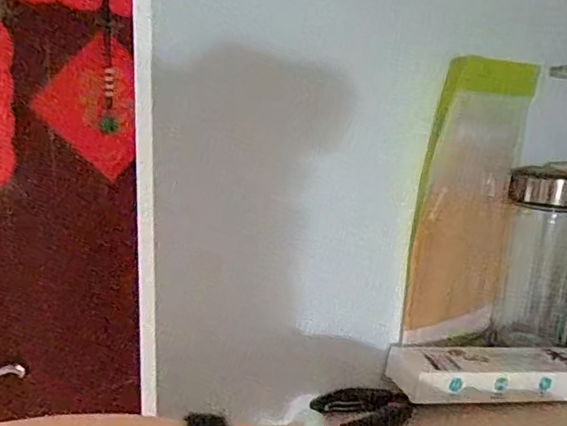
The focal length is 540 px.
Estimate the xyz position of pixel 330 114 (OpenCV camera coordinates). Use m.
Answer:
(0.035, -0.073, 0.414)

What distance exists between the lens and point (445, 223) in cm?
48.2

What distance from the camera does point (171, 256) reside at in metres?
0.339

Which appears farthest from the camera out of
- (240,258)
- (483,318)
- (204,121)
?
(483,318)

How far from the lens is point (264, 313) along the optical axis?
1.326 feet

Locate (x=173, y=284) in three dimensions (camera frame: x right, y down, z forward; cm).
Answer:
(-7.0, 4.6, 34.3)

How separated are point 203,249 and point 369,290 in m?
0.172

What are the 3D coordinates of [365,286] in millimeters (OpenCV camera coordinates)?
(69, 63, 463)

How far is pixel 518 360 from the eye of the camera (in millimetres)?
479

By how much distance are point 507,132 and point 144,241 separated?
360mm

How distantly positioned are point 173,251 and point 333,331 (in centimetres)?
17.0

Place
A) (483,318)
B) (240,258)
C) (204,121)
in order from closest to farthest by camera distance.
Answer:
(204,121) → (240,258) → (483,318)

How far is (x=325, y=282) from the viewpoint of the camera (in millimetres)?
438

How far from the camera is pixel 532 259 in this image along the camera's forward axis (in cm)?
55.4

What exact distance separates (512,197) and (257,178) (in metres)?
0.288

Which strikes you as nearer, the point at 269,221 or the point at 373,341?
the point at 269,221

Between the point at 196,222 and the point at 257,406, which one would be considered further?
the point at 257,406

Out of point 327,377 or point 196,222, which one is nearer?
point 196,222

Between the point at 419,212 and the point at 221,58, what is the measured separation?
220mm

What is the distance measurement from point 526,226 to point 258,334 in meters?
0.312

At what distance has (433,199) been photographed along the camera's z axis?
1.534 feet

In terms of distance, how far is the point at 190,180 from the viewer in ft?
1.113

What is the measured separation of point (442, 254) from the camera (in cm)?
48.6
